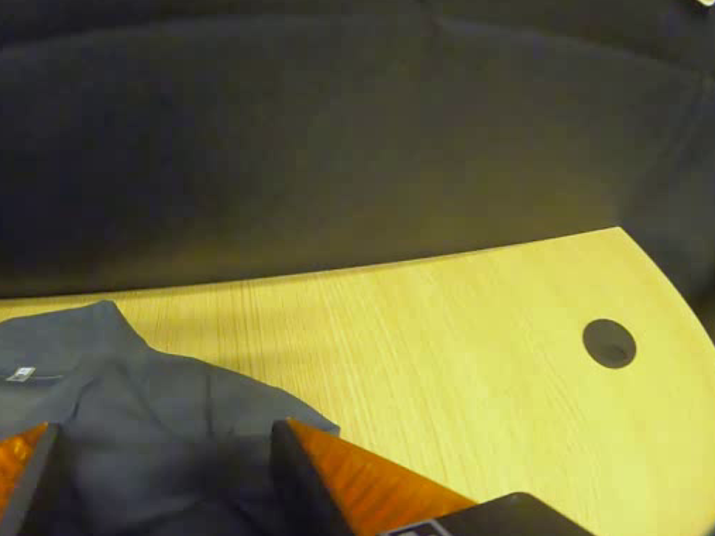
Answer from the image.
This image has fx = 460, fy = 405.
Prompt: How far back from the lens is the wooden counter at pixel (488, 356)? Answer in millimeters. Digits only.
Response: 336

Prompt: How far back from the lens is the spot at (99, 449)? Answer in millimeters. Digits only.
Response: 228

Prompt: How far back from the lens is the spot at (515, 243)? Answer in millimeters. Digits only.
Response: 428

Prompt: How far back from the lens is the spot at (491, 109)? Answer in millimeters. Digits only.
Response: 257

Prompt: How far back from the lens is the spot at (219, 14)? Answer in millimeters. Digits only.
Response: 153

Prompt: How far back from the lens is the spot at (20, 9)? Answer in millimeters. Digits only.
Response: 112

